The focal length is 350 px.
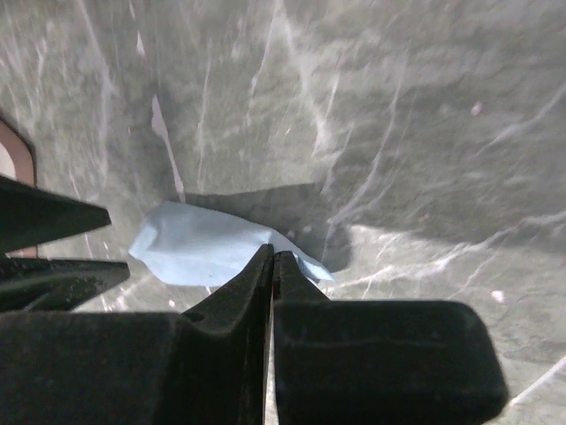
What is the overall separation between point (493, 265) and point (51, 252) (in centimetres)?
36.0

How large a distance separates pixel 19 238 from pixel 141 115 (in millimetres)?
93

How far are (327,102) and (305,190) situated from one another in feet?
0.136

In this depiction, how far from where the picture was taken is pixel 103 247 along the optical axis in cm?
27.4

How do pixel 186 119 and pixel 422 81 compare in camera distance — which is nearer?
pixel 422 81

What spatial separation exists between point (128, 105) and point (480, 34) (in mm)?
169

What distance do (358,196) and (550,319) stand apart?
0.286 feet

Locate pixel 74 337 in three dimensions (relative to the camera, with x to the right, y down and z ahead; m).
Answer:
(-0.020, 0.012, 0.032)

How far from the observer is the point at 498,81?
0.352 feet

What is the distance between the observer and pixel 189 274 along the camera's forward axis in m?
0.223

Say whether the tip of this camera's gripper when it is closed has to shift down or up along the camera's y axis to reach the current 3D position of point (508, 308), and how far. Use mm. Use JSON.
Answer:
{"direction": "down", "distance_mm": 23}

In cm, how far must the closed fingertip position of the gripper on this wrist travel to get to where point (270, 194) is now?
3.3

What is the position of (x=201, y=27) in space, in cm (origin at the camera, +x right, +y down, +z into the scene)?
(-3.8, -7.8, 14.7)

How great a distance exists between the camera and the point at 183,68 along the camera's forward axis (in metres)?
0.161

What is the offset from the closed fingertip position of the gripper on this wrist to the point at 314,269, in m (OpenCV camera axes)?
(0.015, 0.013, 0.024)

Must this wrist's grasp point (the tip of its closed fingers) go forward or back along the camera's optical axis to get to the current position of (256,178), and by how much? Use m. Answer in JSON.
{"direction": "forward", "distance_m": 0.020}

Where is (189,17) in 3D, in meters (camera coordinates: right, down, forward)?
(-0.043, -0.083, 0.148)

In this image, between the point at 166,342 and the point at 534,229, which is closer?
the point at 166,342

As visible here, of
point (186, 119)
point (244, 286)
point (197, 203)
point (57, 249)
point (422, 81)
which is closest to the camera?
point (244, 286)

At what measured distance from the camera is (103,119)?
0.205 meters

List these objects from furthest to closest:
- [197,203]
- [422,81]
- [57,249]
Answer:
[57,249], [197,203], [422,81]

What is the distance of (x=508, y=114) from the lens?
0.360ft

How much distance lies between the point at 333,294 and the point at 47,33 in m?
0.215

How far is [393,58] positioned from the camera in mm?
118

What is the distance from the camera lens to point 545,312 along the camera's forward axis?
0.434 feet

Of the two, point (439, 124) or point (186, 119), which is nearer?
point (439, 124)

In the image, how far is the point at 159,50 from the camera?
163 mm
